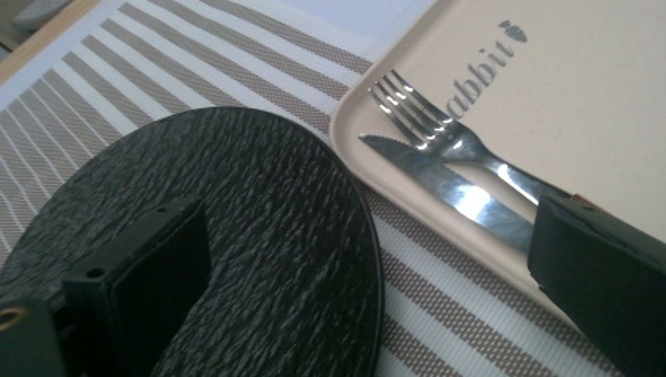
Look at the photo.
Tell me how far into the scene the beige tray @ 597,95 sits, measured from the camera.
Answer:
Approximately 16.7 cm
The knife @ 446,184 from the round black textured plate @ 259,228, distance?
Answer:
Approximately 9.5 cm
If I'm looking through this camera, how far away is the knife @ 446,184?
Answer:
Approximately 16.5 cm
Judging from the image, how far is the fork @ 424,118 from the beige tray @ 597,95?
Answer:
Approximately 8.3 cm
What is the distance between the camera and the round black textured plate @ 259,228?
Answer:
Approximately 17.2 cm
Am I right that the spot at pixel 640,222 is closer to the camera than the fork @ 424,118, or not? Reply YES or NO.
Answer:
YES
